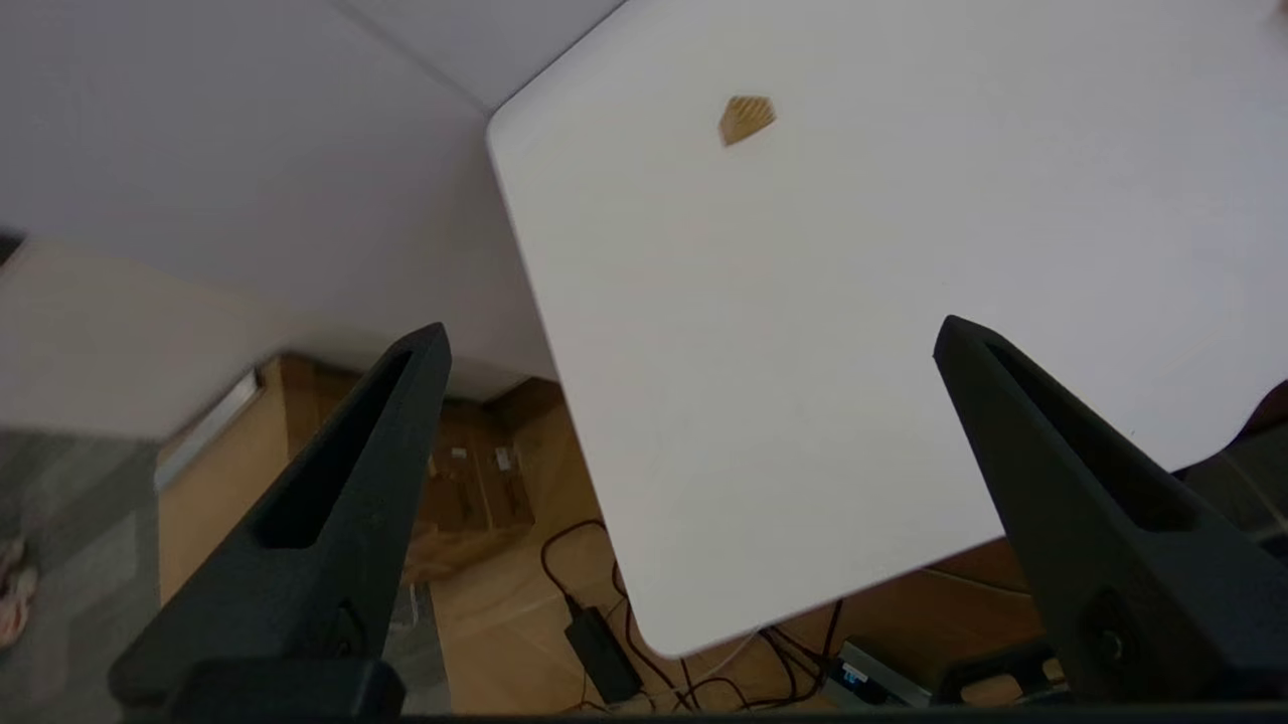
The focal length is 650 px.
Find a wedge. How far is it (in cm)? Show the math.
Position in the image: (746, 121)
Edges: (718, 127), (772, 103)
Apparent size = sqrt((772 - 718)**2 + (127 - 103)**2) = 59 px
Real size ~ 4.9 cm
Distance from the camera = focal length * real size / apparent size = 650 * 4.9 / 59 = 54.0 cm
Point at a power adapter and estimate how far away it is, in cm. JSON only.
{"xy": [602, 644], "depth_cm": 134.3}
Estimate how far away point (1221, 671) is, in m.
0.060
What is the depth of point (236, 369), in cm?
110.5
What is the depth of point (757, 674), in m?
1.192
